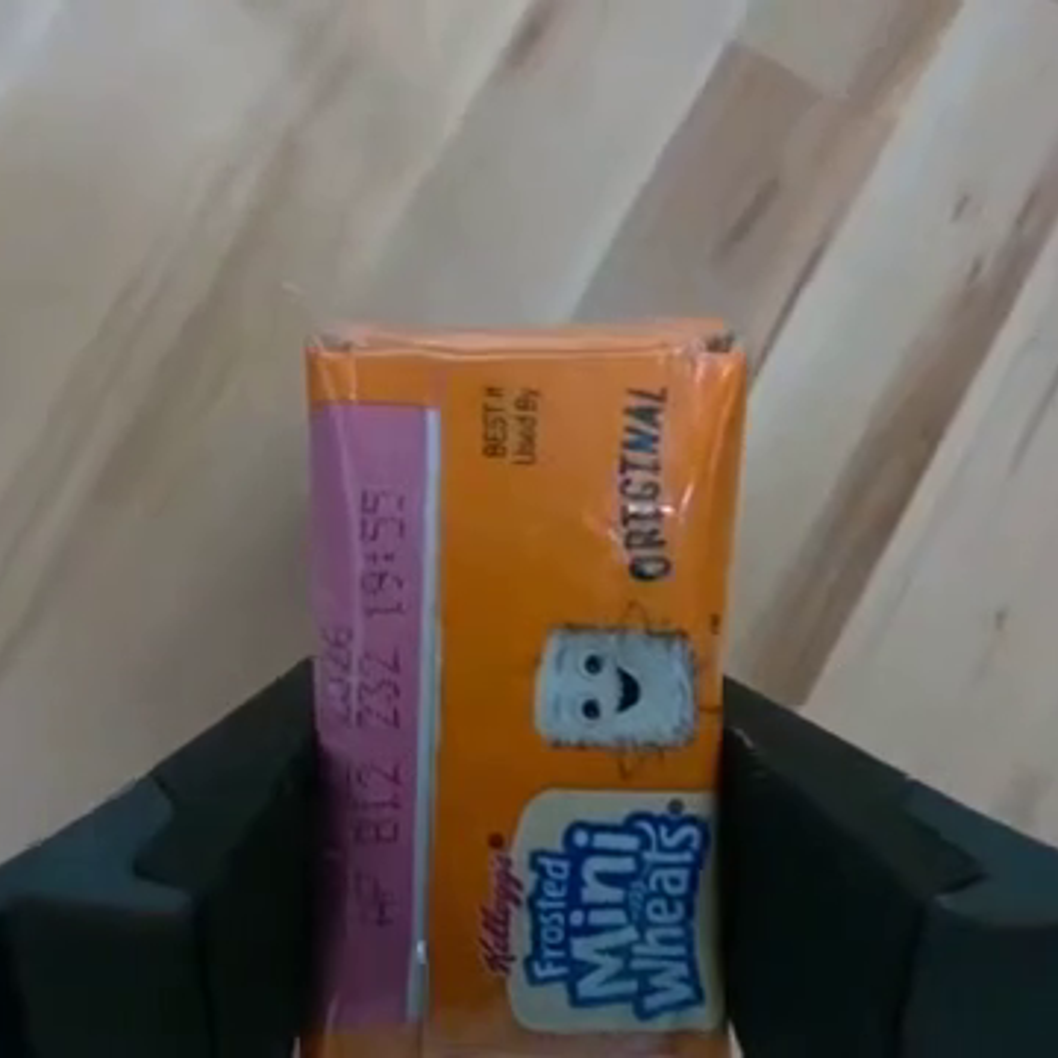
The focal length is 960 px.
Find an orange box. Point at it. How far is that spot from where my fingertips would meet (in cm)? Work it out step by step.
Where the fingertips would meet: at (511, 704), depth ≈ 11.0 cm
Orange box: at (524, 451), depth ≈ 8.0 cm
Ahead = object depth - fingertip depth = 8.0 - 11.0 = -3.0 cm
Right of the fingertips ≈ -0.2 cm
Down from the fingertips ≈ -2.6 cm
Distance = √(ahead² + right² + down²) = √((-3.0)² + (-0.2)² + (-2.6)²) = 4.0 cm
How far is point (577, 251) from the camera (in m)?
0.216
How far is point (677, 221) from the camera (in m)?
0.218
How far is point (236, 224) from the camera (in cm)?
21.2
